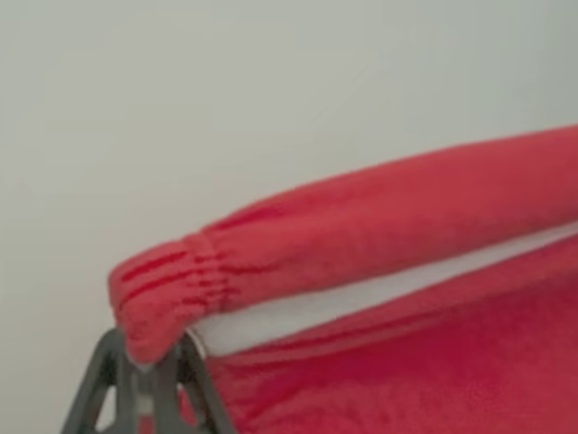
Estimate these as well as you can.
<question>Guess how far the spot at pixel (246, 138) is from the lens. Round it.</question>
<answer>36 centimetres, roughly.</answer>
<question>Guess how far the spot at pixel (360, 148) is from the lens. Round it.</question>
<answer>40 centimetres, roughly.</answer>
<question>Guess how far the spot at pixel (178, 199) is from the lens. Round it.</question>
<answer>35 centimetres, roughly.</answer>
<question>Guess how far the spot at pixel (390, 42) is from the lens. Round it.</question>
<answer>39 centimetres, roughly.</answer>
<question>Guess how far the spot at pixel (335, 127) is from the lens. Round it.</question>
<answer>39 centimetres, roughly.</answer>
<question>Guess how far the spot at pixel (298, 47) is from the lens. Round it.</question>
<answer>36 centimetres, roughly.</answer>
